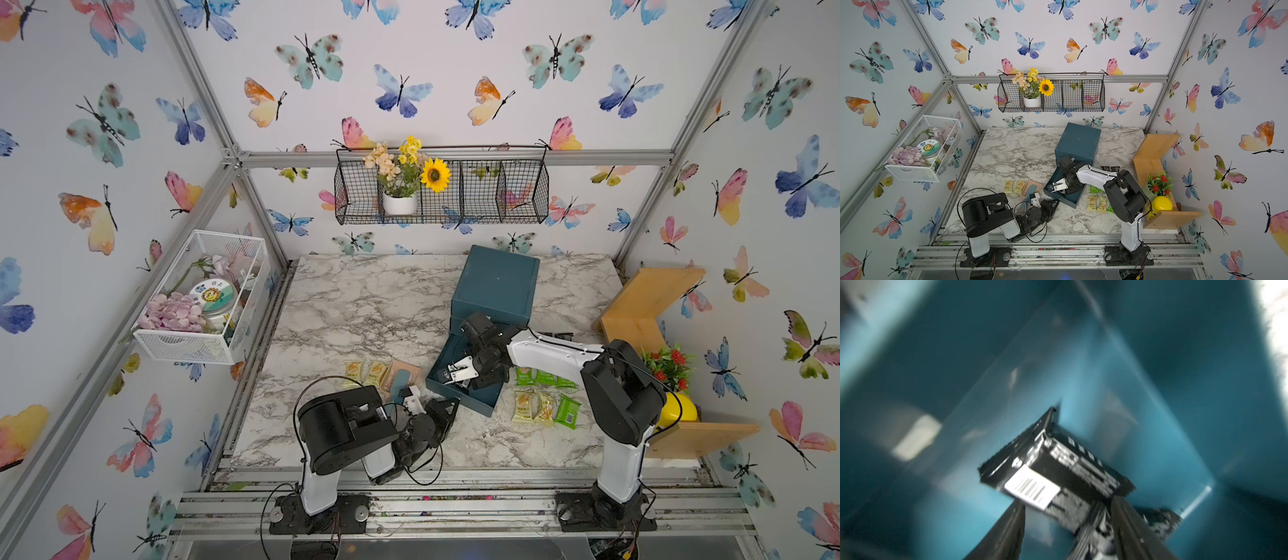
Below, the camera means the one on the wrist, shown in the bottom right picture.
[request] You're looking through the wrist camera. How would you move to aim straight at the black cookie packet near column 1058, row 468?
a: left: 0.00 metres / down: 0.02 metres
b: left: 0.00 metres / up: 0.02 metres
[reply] b: left: 0.00 metres / up: 0.02 metres
